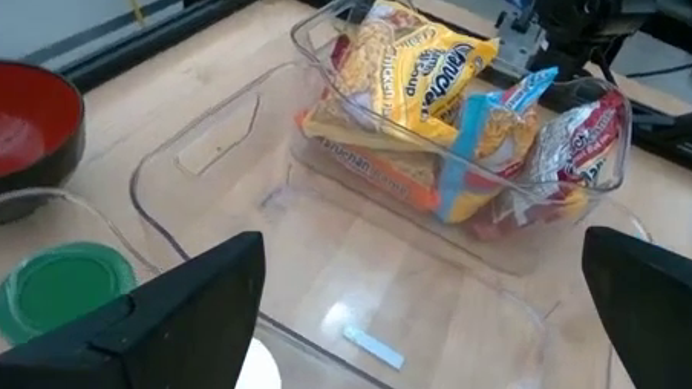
Along the tool axis, the lid at (75, 274) sits beyond the tool tip by 6.0 centimeters.
Relative to the jaws, the side-to-side position of the lid at (75, 274) is 12.2 centimeters to the left.
Going by the hand-eye camera, the hand must shift toward the lid at (75, 274) down.
